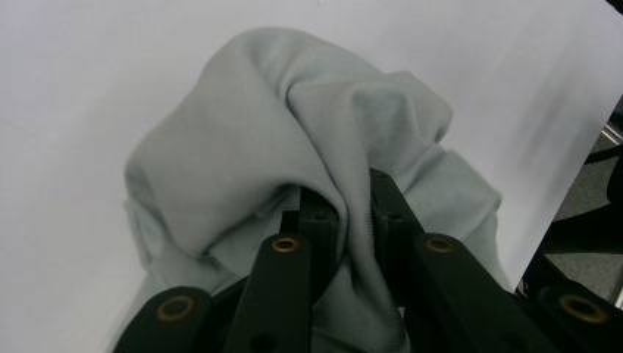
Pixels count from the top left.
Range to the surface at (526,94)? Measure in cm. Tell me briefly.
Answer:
Maybe 28.9 centimetres.
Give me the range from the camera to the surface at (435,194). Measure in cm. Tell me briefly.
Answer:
Roughly 12.8 centimetres from the viewpoint.
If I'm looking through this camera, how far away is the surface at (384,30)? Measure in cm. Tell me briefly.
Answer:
27.6 centimetres, roughly.
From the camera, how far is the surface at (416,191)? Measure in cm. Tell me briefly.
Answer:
I'd estimate 13.3 centimetres.
